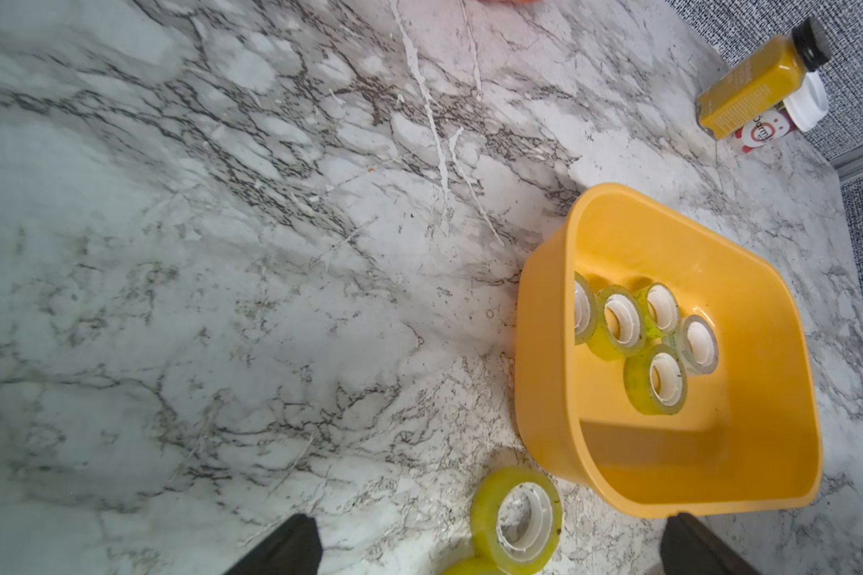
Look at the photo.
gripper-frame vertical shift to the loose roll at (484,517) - down 0.07 m
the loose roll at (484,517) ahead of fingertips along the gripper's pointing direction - 0.06 m
